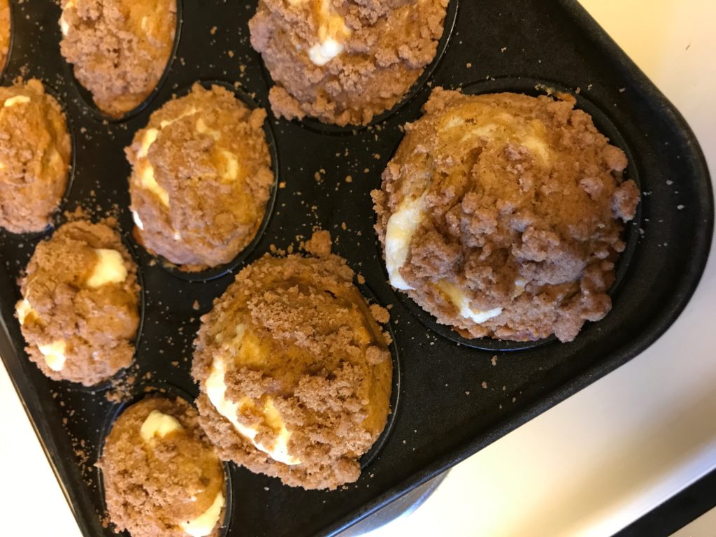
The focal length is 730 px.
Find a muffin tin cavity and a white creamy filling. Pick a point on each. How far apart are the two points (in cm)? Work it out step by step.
Muffin tin cavity: at (269, 203), depth ≈ 24.2 cm
White creamy filling: at (234, 410), depth ≈ 22.3 cm
Gap in the image plane ≈ 6.5 cm
Depth gap = 24.2 - 22.3 = 1.9 cm
Straight-line distance = sqrt(gap in the image plane^2 + depth gap^2) = sqrt(6.5^2 + 1.9^2) = 6.8 cm
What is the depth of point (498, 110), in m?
0.207
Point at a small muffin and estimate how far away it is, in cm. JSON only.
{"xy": [505, 215], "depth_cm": 19.8}
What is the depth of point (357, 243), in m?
0.234
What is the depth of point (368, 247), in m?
0.234
